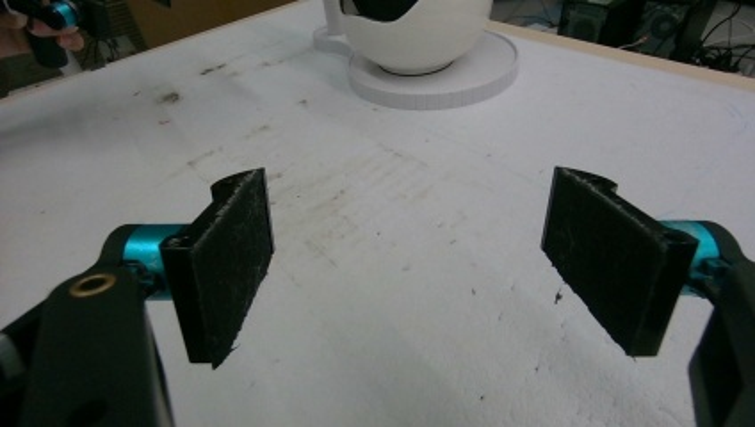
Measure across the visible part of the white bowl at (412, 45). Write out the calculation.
True size ≈ 11.5 cm
Edges: (346, 37), (478, 37)
Size in pixels = 478 - 346 = 132 px
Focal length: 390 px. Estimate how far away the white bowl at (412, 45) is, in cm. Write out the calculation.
Depth = focal length × true size / size in pixels = 390 × 11.5 / 132 = 34.0 cm
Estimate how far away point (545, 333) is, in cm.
17.8
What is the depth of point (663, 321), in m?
0.078
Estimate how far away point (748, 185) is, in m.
0.230
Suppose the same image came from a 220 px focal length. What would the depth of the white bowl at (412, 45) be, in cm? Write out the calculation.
Depth = focal length × true size / size in pixels = 220 × 11.5 / 132 = 19.2 cm
